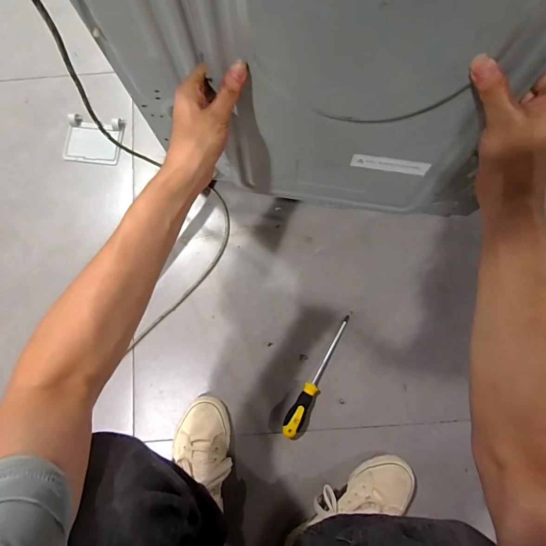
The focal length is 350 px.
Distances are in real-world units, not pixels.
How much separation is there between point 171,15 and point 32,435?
36.4 centimetres

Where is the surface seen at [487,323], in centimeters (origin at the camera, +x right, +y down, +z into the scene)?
(20.1, 4.8, 32.8)

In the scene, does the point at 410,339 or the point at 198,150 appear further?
the point at 410,339

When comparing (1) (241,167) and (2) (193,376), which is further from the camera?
(2) (193,376)

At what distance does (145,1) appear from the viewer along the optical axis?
0.31 m

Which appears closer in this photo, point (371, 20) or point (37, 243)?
point (371, 20)

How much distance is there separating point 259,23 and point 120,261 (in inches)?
9.44

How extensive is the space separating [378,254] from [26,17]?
970 millimetres

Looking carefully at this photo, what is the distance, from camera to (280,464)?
2.135 ft

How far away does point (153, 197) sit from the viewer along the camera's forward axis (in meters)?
0.34

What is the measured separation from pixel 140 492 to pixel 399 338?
1.778ft

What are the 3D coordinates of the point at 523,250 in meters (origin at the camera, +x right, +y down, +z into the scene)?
(0.210, -0.019, 0.293)

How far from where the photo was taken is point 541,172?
28.3cm

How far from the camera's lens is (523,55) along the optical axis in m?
0.28

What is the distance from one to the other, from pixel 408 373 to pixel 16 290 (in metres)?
0.82

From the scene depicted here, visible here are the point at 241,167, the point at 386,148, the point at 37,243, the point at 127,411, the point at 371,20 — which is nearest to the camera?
the point at 371,20

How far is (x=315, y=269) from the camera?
28.26 inches

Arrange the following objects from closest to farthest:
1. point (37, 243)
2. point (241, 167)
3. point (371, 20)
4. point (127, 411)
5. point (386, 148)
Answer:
point (371, 20)
point (386, 148)
point (241, 167)
point (127, 411)
point (37, 243)

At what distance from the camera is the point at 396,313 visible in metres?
0.69

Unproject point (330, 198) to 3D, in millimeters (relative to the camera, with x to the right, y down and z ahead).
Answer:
(91, -119, 554)

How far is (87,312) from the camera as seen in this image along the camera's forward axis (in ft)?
1.04

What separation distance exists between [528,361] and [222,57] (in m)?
0.39

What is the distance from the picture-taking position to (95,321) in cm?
32.0
